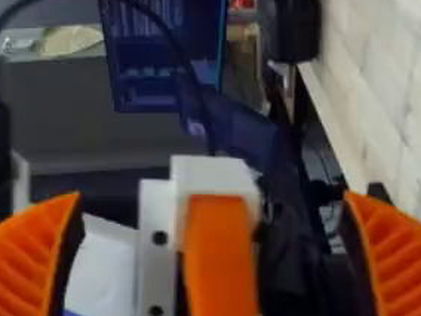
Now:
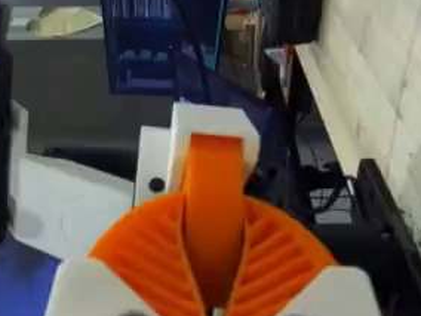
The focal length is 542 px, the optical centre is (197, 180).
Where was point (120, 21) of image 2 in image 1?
[121, 40]
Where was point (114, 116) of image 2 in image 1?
[119, 133]
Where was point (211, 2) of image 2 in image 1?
[210, 17]
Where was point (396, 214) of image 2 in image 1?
hidden
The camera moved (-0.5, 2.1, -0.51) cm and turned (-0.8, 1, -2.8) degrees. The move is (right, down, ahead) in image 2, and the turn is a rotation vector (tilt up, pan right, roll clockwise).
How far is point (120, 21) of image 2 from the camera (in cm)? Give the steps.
Match in image 1: (121, 40)
Lens distortion: small
With the camera's turn undone = (121, 40) rotated by (0.8, -1, 2.8) degrees = (118, 28)
Disparity in y = 28 − 21 = 7 px, too small to triangulate
Estimated depth ≈ 154.4 cm
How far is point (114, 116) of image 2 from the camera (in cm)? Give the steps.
Match in image 1: (119, 133)
Lens distortion: small
With the camera's turn undone = (119, 133) rotated by (0.8, -1, 2.8) degrees = (112, 121)
Disparity in y = 121 − 116 = 5 px, too small to triangulate
Estimated depth ≈ 294.2 cm
